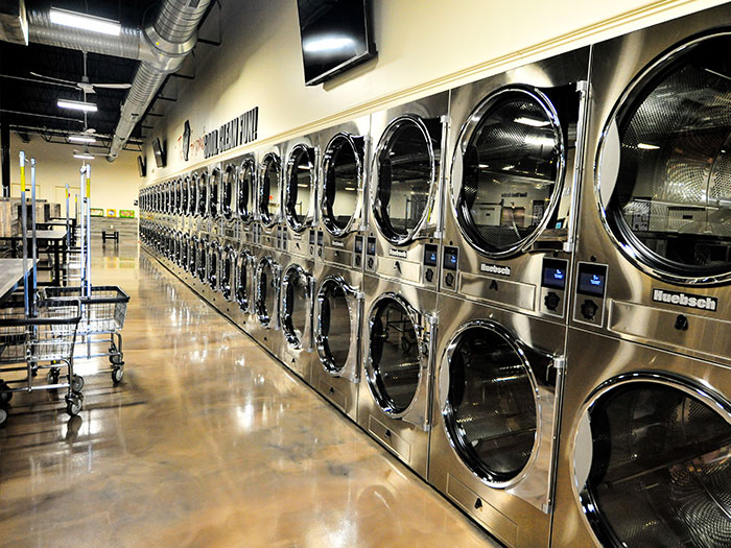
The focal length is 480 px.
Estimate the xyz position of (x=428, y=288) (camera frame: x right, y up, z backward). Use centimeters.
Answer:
(35, -8, -261)

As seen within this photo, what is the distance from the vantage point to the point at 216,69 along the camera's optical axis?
7668 mm

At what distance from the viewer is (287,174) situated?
14.8 ft

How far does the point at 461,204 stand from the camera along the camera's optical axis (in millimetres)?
2367

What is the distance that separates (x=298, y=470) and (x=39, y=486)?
1.34 m

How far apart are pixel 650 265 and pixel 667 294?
106mm

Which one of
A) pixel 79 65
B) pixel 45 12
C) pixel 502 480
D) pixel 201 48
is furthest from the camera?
pixel 79 65

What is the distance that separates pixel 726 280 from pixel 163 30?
6.50m

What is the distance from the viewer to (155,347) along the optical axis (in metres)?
5.18

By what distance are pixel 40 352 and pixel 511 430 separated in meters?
3.86

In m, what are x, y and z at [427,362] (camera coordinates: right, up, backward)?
(0.34, -0.49, -2.61)

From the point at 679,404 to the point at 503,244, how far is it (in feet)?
3.10

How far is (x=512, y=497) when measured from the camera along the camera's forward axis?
2.09 meters

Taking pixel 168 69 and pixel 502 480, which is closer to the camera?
pixel 502 480

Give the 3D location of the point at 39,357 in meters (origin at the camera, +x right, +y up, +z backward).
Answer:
(-2.25, -0.58, -3.29)

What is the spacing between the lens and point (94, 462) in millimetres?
2752

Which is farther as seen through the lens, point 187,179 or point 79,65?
point 79,65

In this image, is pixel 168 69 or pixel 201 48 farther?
pixel 201 48

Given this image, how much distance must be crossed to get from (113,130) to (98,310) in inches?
682

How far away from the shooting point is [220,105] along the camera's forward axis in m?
7.52

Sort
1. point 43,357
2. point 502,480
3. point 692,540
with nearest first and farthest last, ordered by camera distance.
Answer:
point 692,540
point 502,480
point 43,357

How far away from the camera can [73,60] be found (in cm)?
1298

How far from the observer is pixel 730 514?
1434mm
